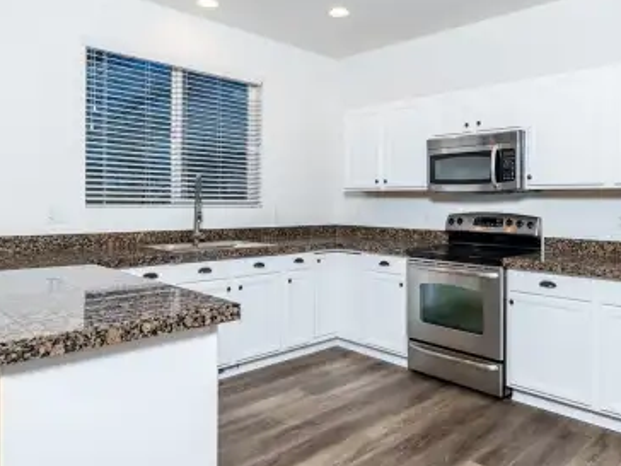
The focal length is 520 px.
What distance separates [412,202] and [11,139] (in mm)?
2994

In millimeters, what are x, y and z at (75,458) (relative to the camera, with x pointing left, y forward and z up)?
(559, 1330, -535)

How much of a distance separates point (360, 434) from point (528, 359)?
3.67ft

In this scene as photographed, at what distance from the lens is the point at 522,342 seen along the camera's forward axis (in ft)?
10.2

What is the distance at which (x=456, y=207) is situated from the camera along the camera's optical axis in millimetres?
4145

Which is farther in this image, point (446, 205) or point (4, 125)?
point (446, 205)

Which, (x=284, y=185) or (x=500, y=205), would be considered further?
(x=284, y=185)

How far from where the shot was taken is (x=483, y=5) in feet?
11.5

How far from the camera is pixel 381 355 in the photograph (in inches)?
157

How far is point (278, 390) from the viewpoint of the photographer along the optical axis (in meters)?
3.42

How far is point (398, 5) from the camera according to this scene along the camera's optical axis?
3.55 meters

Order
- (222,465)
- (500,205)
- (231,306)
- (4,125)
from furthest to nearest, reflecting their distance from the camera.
(500,205) > (4,125) > (222,465) > (231,306)

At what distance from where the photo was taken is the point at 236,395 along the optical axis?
335 centimetres

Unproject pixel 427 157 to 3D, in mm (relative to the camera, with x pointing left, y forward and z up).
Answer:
(-918, 3948, 591)

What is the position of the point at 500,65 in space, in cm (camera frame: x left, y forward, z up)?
(-144, 374, 127)

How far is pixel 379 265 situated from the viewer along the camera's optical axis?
3.95 metres

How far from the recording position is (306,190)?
4.78m

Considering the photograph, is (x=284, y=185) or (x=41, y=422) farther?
(x=284, y=185)

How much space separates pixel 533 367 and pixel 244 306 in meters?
1.89

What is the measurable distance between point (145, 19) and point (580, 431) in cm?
378

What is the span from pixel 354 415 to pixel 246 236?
179 centimetres

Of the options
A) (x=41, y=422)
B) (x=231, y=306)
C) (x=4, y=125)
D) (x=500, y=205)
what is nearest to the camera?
(x=41, y=422)

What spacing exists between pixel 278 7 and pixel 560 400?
3142 mm
